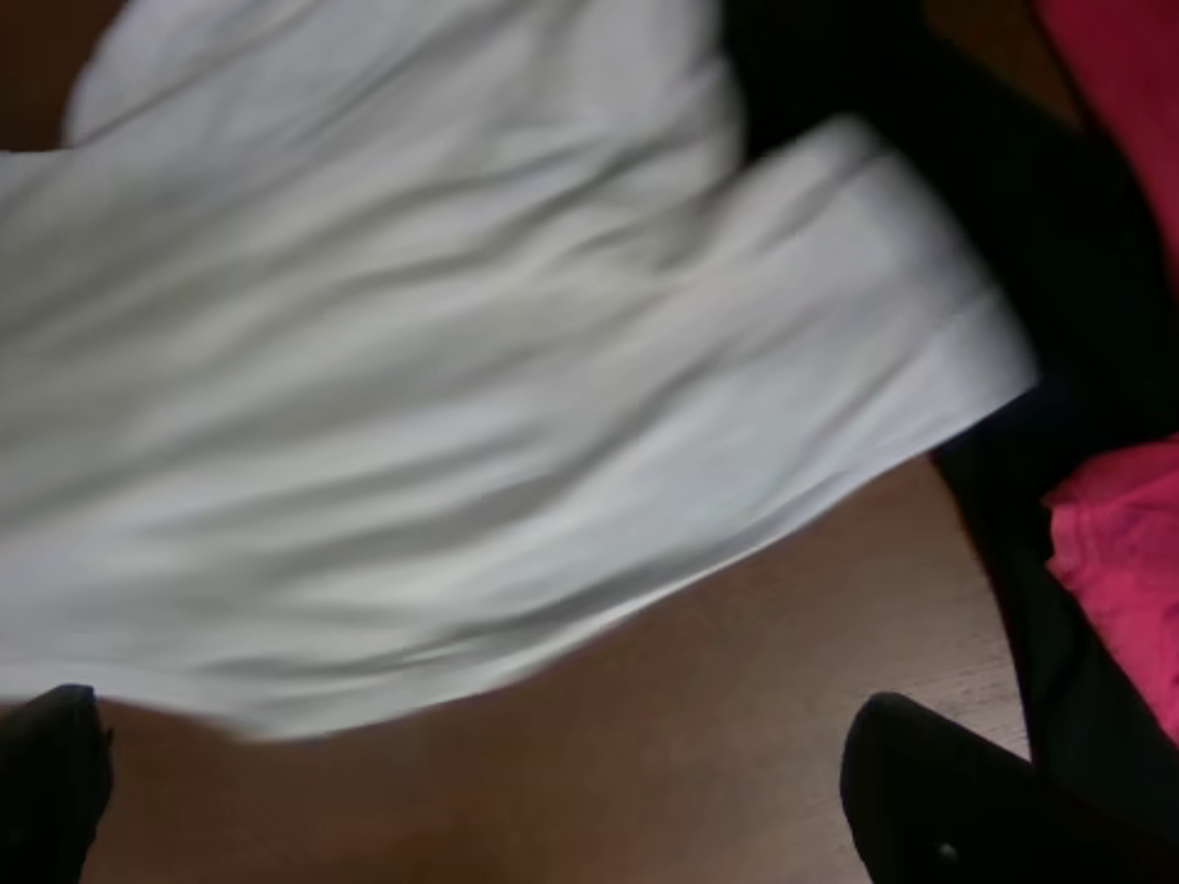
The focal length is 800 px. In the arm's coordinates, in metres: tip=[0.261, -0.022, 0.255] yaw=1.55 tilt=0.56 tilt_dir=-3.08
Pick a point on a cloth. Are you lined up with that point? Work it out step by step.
Cloth: at (1160, 507)
Where the gripper would land: (505, 592)
Offset right in the picture ≈ 0.260 m
Offset up in the picture ≈ 0.037 m
Picture right, in the arm's axes = (cos(yaw), sin(yaw)) = (cos(1.55), sin(1.55)) = (0.021, 1.000)
Picture up, in the arm's axes = (-sin(yaw), cos(yaw)) = (-1.000, 0.021)
Move = offset right × picture right + offset up × picture up = 0.260 × (0.021, 1.000) + 0.037 × (-1.000, 0.021) = (-0.032, 0.261) m
Goal = tip + move = (0.261, -0.022) + (-0.032, 0.261) = (0.229, 0.239) m
Length of the move = √((-0.032)² + 0.261²) = 0.263 m
Lined up (within 0.02 m)? 0.263 ≥ 0.02, so no
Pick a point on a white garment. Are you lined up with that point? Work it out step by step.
White garment: at (364, 367)
Where the gripper would land: (505, 592)
Offset right in the picture ≈ -0.066 m
Offset up in the picture ≈ 0.103 m
Picture right, in the arm's axes = (cos(yaw), sin(yaw)) = (cos(1.55), sin(1.55)) = (0.021, 1.000)
Picture up, in the arm's axes = (-sin(yaw), cos(yaw)) = (-1.000, 0.021)
Move = offset right × picture right + offset up × picture up = -0.066 × (0.021, 1.000) + 0.103 × (-1.000, 0.021) = (-0.104, -0.064) m
Goal = tip + move = (0.261, -0.022) + (-0.104, -0.064) = (0.157, -0.086) m
Length of the move = √((-0.104)² + (-0.064)²) = 0.122 m
Lined up (within 0.02 m)? 0.122 ≥ 0.02, so no
